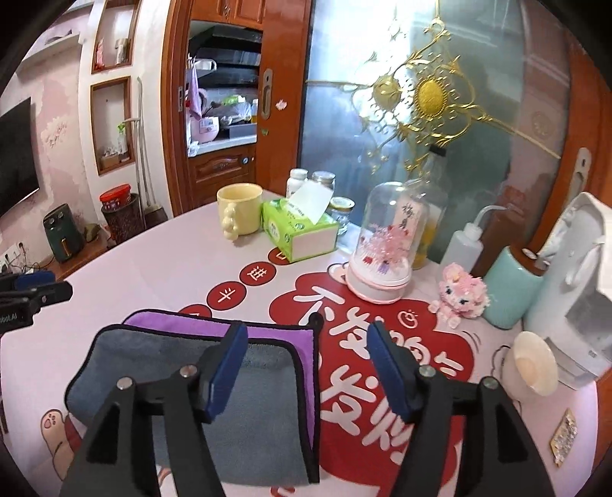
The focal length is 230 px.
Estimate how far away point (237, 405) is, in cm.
20.5
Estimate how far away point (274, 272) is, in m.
0.387
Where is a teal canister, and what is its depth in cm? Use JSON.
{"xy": [507, 278], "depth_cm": 28.1}
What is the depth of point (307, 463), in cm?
16.0
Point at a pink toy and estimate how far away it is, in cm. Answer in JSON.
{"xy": [464, 297], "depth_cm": 29.4}
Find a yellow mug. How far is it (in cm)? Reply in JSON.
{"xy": [236, 204], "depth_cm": 40.9}
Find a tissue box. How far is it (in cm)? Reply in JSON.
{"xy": [300, 239], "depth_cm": 38.9}
